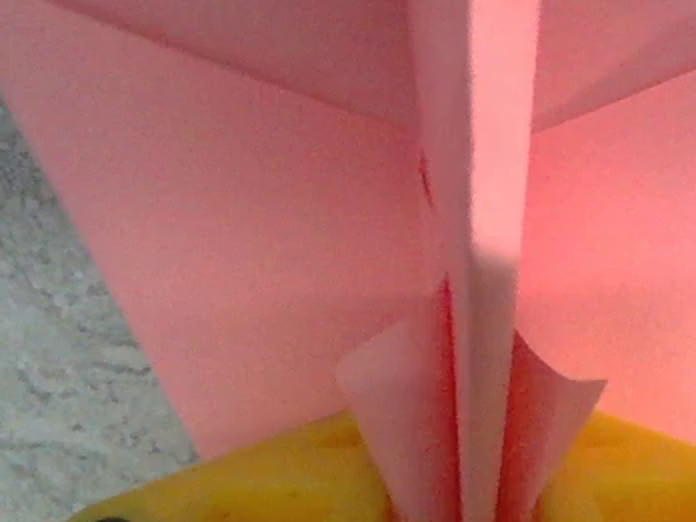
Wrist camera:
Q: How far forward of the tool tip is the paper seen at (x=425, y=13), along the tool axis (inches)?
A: 0.6
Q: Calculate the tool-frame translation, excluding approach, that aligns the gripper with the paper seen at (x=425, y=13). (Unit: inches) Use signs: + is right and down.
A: (-0.2, -1.9)
